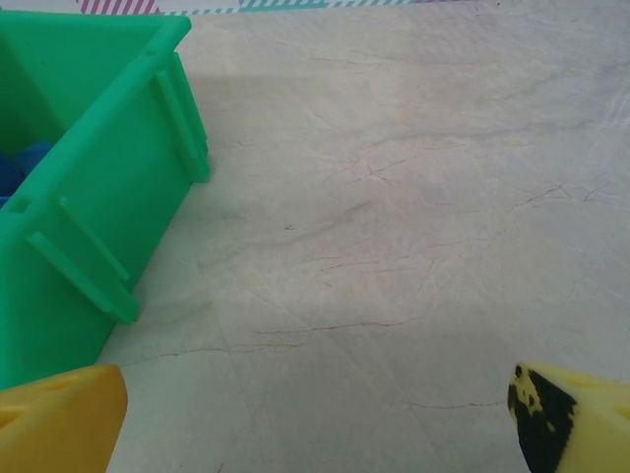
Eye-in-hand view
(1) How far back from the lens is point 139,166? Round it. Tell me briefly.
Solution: 17 cm, roughly.
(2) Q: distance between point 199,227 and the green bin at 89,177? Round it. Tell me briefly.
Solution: approx 7 cm
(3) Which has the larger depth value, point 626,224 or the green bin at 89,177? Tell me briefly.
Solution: It's point 626,224.
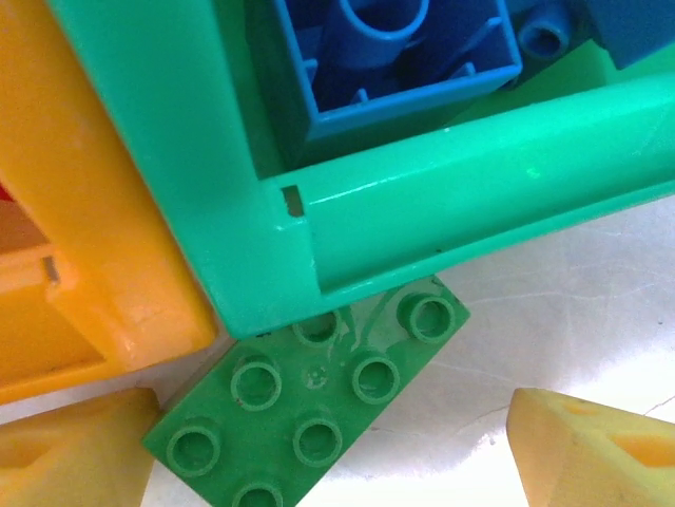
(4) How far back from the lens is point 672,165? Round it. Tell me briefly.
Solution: 7 cm, roughly.
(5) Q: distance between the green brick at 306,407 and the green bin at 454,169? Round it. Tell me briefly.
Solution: approx 5 cm
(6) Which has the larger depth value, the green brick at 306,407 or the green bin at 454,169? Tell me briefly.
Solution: It's the green brick.
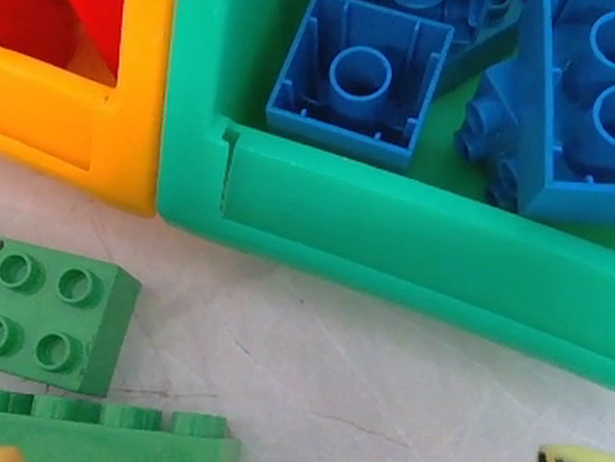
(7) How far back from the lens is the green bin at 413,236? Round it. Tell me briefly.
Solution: 14 cm, roughly.
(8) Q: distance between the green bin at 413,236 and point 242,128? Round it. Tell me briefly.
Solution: approx 4 cm
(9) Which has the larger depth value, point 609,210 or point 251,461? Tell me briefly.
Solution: It's point 251,461.
